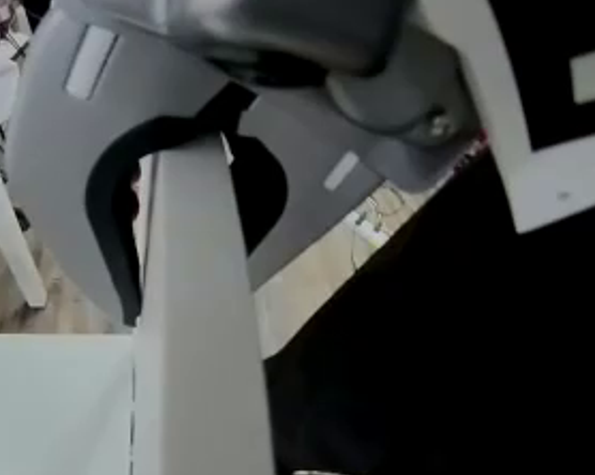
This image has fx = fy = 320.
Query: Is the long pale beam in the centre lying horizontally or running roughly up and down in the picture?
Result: Running roughly up and down
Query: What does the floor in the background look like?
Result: The floor appears to be light brown with a wood-like finish.
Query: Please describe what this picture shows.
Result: The picture shows a close view of grey and black mechanical parts around a long pale beam, with a white surface at the lower left, a large black area at the right, and a wooden-looking floor behind.
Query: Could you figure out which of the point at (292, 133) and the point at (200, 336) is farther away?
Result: The point at (292, 133)
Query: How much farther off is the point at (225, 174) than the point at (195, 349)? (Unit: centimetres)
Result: 3.3cm
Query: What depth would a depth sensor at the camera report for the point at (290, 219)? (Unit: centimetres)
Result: 10.4cm
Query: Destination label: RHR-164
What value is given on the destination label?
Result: RHR-164
